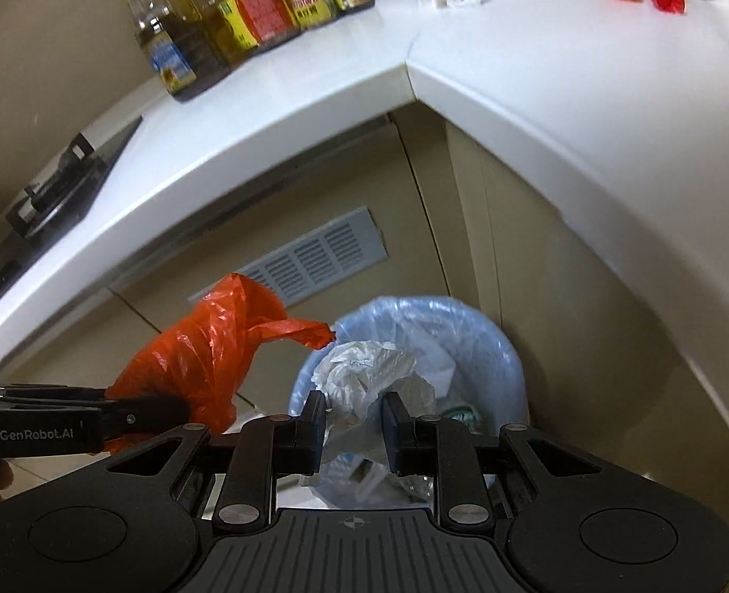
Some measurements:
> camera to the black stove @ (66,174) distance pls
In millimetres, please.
Looks like 493 mm.
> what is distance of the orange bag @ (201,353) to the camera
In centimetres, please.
About 21.4 cm from the camera.
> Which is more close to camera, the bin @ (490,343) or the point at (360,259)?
The bin @ (490,343), I think.
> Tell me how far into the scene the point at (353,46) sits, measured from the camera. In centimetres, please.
The camera is 38.5 cm from the point at (353,46).
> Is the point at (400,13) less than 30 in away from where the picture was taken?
Yes.
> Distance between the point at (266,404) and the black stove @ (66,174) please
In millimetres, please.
It's about 523 mm.
